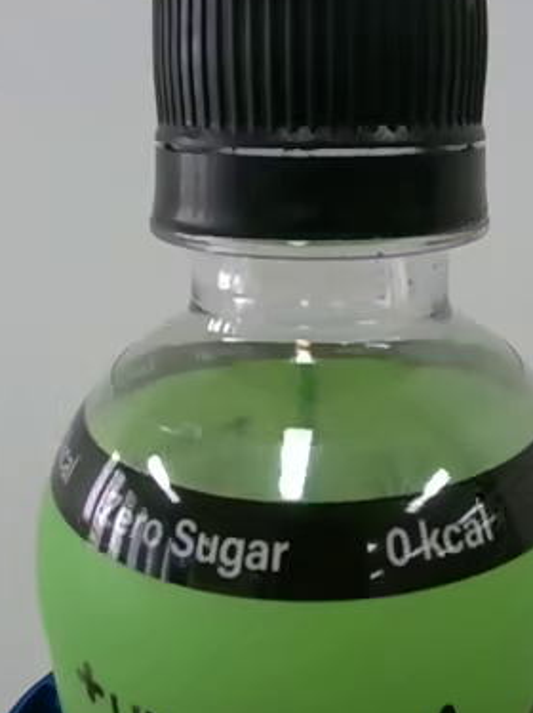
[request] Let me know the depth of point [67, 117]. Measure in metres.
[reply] approx. 0.27 metres
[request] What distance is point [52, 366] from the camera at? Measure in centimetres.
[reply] approx. 27 centimetres
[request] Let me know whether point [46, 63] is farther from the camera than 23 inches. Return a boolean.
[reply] false
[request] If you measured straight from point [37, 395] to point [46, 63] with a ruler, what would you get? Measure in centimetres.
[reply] approx. 12 centimetres
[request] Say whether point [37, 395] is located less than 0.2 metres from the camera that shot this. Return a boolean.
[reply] false
